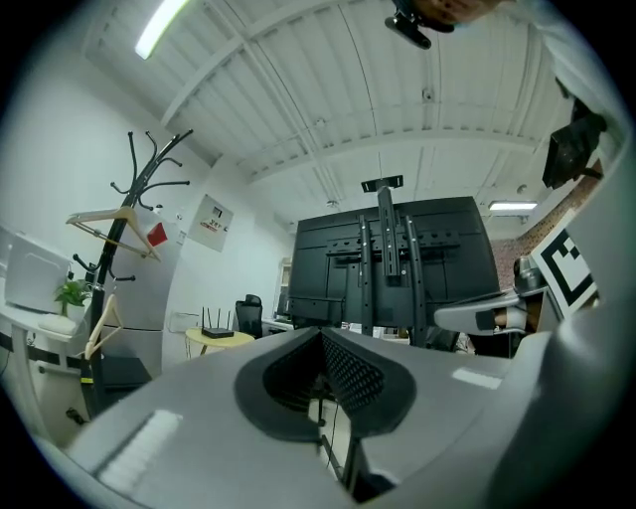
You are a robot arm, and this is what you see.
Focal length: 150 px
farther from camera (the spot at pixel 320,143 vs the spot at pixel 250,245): the spot at pixel 250,245
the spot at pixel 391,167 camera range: 178 cm
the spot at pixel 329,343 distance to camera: 9 cm
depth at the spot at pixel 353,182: 215 cm
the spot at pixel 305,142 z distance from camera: 144 cm
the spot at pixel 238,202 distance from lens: 197 cm
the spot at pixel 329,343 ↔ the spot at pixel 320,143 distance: 207 cm
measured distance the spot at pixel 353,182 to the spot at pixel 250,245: 185 cm
